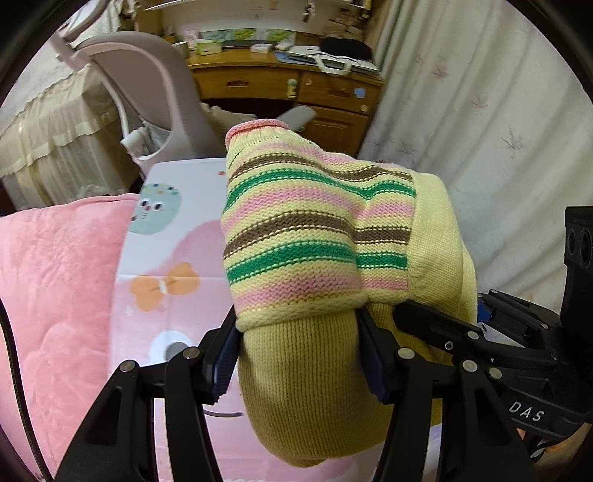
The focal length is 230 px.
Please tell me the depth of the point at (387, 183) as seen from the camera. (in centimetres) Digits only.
12.9

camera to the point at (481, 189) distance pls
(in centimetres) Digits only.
38.2

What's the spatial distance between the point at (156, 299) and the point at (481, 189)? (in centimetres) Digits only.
67.2

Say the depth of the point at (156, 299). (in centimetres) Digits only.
27.4

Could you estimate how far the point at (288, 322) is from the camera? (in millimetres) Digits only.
88

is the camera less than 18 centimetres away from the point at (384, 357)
Yes

